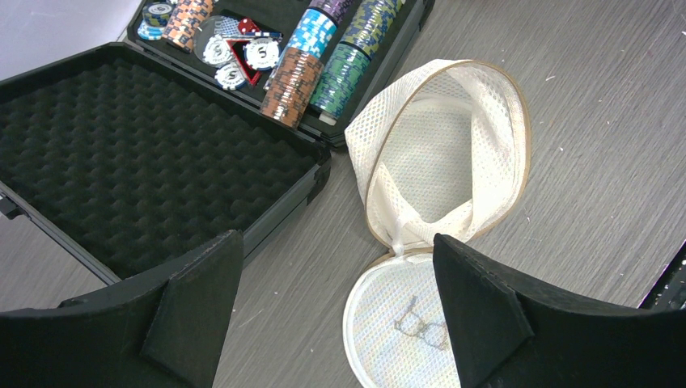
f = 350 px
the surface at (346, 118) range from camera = 35 cm.
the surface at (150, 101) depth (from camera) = 39 cm.
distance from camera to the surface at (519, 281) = 9 cm.
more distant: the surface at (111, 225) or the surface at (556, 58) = The surface at (556, 58).
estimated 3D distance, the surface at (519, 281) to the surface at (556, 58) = 36 cm.
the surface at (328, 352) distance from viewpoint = 37 cm.
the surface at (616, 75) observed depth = 34 cm.
